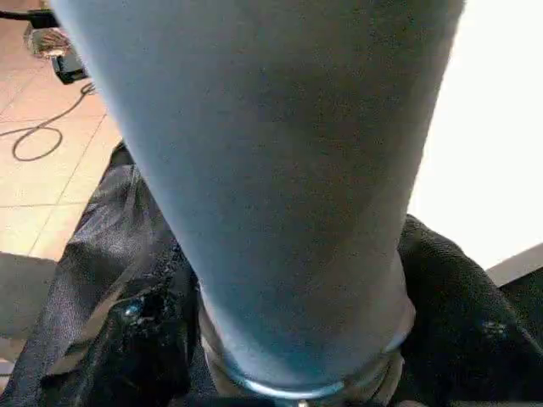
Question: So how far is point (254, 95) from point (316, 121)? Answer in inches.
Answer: 0.3

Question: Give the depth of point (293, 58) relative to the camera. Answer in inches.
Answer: 1.5

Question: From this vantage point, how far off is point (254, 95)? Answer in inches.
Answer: 1.6

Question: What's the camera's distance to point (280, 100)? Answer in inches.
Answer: 1.6

